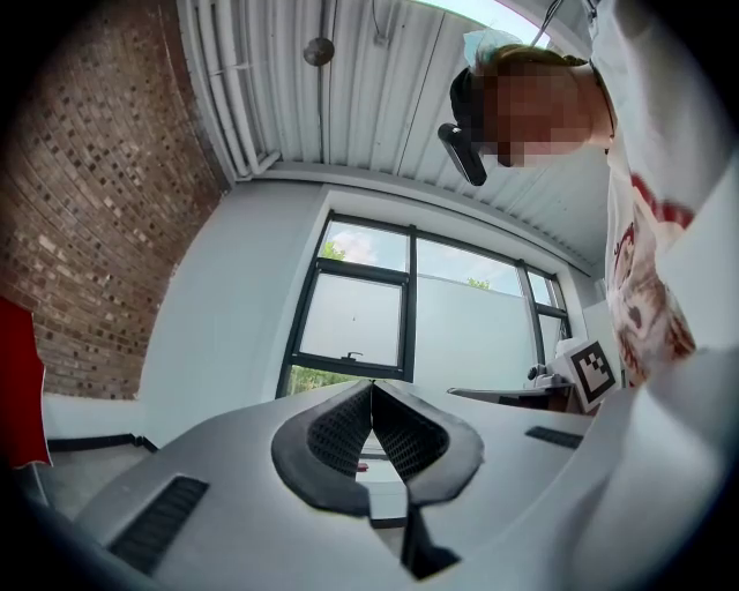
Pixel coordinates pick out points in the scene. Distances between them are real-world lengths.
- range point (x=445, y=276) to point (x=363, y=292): 0.9 metres.
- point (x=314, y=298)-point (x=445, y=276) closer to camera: Point (x=314, y=298).
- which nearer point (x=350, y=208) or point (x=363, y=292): Point (x=363, y=292).
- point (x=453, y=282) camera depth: 1.7 metres.
